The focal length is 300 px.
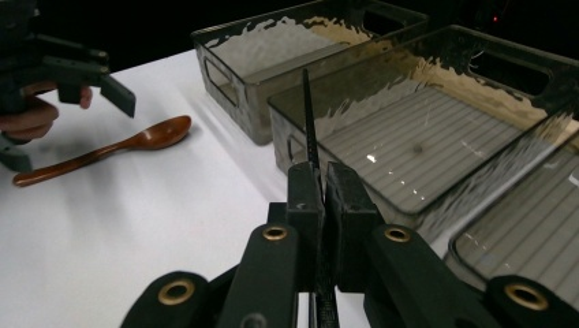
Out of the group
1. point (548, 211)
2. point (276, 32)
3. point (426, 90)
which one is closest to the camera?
point (548, 211)

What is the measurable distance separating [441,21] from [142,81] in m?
1.18

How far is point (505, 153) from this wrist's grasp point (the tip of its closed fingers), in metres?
0.16

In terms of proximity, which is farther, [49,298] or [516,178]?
[516,178]

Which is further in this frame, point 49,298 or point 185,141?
point 185,141

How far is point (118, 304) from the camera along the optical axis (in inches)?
8.30

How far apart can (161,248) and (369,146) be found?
0.716ft

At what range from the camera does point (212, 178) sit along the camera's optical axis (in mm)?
294

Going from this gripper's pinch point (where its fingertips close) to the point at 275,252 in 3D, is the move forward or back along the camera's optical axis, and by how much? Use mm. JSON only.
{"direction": "back", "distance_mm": 50}

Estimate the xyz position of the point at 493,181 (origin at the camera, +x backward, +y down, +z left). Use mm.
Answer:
(-226, 13, -157)

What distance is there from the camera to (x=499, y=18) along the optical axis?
4.458 feet

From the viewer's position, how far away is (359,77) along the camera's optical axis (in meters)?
0.30

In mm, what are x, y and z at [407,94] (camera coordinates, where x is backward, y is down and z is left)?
(-374, -87, -150)

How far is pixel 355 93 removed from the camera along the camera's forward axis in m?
0.32

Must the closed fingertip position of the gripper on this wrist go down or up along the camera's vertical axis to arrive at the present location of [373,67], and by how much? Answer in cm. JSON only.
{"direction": "up", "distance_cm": 10.7}

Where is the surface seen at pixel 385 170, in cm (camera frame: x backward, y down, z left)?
(-28.6, 0.6, -9.3)

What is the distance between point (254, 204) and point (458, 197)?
0.524 ft

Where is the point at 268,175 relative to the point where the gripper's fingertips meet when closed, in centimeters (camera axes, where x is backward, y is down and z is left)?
(-17.8, 0.5, 2.9)

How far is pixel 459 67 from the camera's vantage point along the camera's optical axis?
356mm

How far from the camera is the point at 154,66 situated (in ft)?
1.56

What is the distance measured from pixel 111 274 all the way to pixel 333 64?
0.901 feet

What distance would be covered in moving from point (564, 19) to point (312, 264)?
5.256 ft

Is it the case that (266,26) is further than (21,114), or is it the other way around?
(266,26)

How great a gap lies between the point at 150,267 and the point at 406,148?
0.852ft

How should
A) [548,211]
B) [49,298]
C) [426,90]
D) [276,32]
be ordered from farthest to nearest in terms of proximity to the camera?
1. [276,32]
2. [426,90]
3. [548,211]
4. [49,298]

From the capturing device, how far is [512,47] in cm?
30.4

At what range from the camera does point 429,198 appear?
0.842 feet
